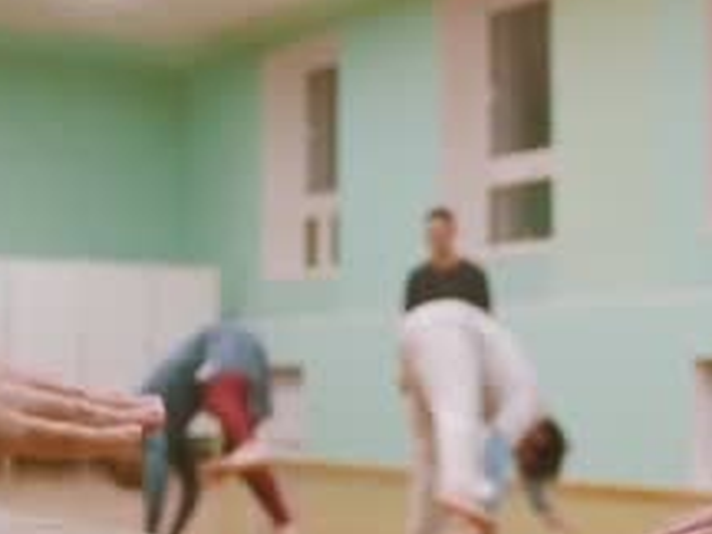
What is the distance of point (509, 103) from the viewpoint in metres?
7.60

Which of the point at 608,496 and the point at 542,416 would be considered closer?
the point at 542,416

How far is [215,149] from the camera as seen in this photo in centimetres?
1024

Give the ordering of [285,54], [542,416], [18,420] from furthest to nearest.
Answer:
[285,54] > [542,416] > [18,420]

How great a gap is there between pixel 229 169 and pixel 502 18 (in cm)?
309

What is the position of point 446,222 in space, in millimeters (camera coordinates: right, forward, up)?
(375, 5424, 180)

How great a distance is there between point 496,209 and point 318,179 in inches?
84.9

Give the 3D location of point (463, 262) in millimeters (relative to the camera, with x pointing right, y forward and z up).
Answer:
(439, 5357, 18)

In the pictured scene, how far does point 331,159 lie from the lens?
9.35m

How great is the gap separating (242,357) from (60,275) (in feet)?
19.2

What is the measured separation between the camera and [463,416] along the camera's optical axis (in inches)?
160

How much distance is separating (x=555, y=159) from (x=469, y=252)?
0.88 m

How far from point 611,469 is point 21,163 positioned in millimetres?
5652

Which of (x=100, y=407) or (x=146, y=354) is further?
(x=146, y=354)

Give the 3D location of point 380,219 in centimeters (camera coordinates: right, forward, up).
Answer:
(16, 831, 29)

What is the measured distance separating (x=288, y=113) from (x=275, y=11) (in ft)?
3.25

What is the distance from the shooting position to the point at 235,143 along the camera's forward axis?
9.97 meters

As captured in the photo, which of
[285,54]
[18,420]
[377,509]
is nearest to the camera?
[18,420]

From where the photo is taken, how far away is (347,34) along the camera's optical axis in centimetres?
864

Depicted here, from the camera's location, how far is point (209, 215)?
10332mm

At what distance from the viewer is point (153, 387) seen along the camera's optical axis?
388 cm

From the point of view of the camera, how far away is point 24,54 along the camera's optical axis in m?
9.89
